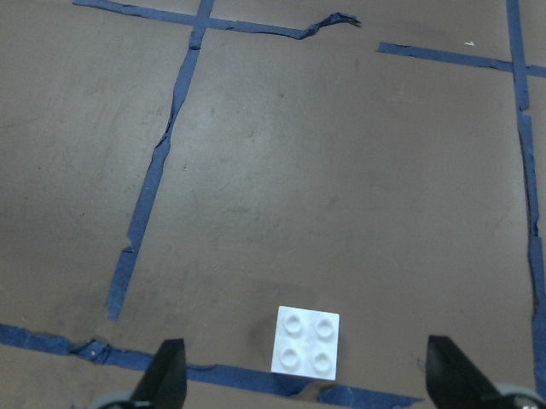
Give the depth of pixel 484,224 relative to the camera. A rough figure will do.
Around 10 inches.

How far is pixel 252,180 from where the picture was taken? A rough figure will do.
Around 10 inches.

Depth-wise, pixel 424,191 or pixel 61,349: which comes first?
Pixel 61,349.

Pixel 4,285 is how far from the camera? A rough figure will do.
Around 9 inches.

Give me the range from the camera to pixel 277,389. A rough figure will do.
Around 8 inches.

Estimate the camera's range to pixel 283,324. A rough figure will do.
Around 8 inches.

